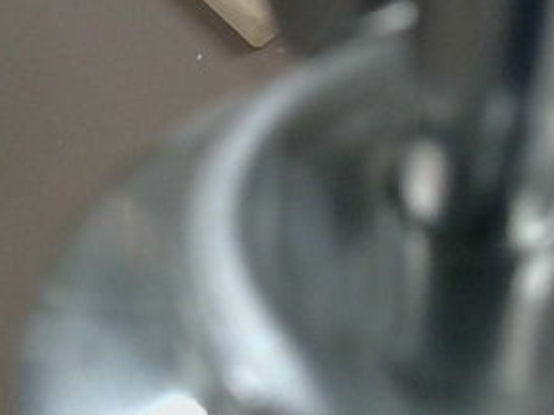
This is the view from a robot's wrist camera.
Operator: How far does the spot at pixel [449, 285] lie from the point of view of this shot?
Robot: around 134 mm
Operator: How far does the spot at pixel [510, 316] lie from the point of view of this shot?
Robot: around 130 mm
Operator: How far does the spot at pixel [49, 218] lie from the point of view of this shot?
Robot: around 313 mm
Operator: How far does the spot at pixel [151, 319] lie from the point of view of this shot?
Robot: around 140 mm
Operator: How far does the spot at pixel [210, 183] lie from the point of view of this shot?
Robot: around 145 mm
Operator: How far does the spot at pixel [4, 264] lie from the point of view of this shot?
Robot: around 305 mm
